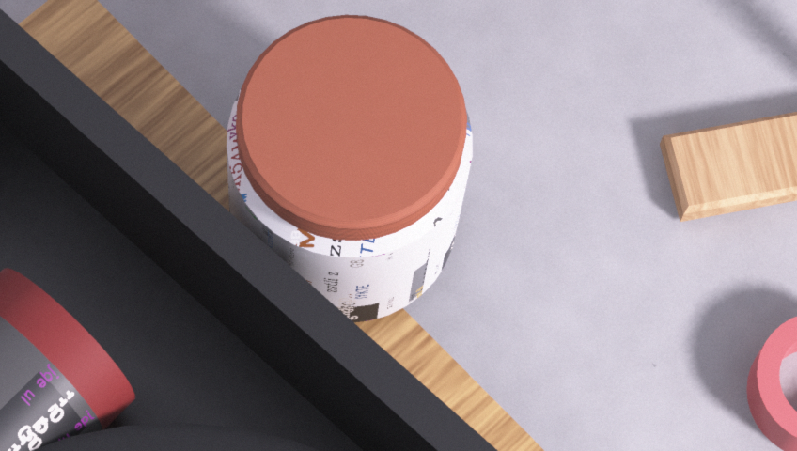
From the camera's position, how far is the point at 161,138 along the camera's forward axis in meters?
0.862

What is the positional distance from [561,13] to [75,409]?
0.239 meters

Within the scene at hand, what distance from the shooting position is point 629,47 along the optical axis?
34.79 inches

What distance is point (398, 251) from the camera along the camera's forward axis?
0.776m

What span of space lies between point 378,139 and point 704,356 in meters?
0.156

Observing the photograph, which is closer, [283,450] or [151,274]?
[283,450]

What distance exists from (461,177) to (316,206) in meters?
0.053

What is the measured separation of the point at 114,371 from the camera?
2.556 feet

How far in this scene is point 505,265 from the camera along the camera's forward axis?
0.853 meters

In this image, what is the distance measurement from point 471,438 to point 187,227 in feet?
0.367

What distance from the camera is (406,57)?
0.774 m

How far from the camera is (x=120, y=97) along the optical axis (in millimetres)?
867

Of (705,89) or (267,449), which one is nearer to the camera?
(267,449)

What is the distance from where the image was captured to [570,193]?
33.99 inches

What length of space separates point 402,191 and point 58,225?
148 millimetres

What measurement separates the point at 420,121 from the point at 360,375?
82mm

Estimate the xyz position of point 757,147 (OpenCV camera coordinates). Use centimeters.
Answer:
(12.6, -2.8, 86.0)

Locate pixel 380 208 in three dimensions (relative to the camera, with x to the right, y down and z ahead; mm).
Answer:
(-6, -5, 756)

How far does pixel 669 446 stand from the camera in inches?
32.82

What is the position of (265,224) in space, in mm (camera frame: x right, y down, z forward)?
(-42, 0, 774)

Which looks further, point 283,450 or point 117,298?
point 117,298
